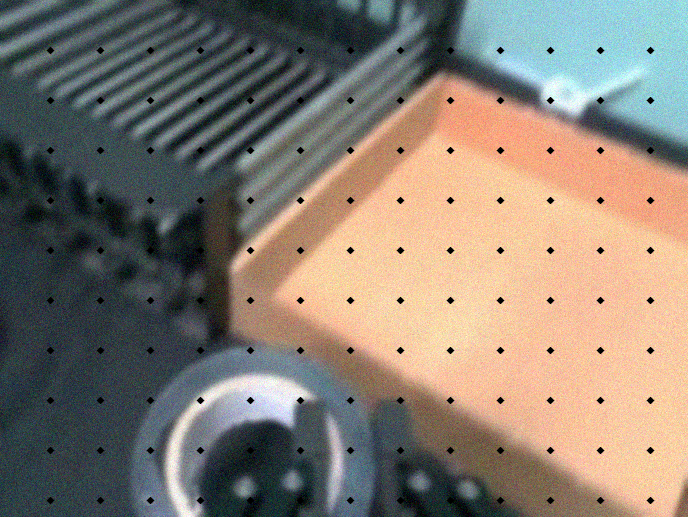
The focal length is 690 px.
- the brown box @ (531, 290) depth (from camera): 34 cm.
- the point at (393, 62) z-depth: 37 cm.
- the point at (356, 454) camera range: 18 cm.
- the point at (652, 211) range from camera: 38 cm.
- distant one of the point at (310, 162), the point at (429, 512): The point at (310, 162).
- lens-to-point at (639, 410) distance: 30 cm.
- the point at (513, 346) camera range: 32 cm.
